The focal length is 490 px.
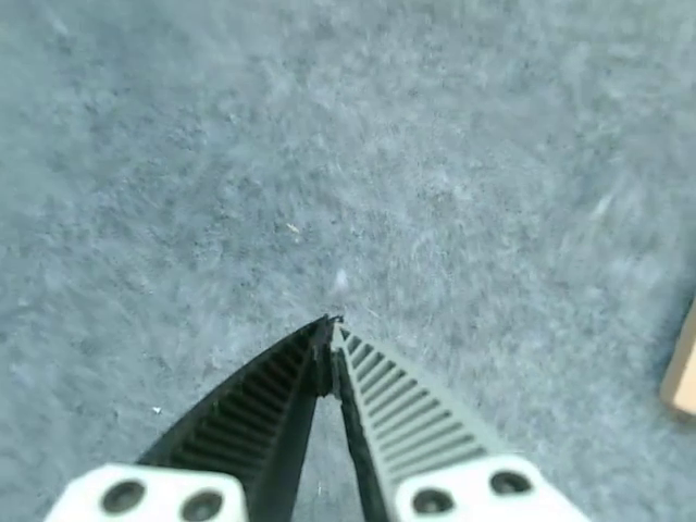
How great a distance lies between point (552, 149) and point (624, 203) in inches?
1.09

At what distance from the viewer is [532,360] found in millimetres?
156

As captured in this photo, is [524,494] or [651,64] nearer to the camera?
[524,494]

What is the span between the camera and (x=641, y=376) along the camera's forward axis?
0.153 meters

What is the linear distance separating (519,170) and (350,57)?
0.065m

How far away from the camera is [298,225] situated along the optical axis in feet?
0.533

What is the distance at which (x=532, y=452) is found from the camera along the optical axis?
6.13 inches

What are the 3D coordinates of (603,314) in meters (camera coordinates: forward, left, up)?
(0.154, -0.080, -0.017)

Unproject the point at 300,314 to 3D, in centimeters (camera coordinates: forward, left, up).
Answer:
(16.2, 1.6, -1.8)

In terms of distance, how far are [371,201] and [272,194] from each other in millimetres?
33

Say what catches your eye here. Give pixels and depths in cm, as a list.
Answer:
- tray [684,375]: 14.3 cm

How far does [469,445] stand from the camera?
83 mm

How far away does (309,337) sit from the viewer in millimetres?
120

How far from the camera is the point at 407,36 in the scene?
0.158 m

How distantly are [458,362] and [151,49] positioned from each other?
0.146 m

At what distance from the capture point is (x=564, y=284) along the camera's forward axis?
15.5 centimetres
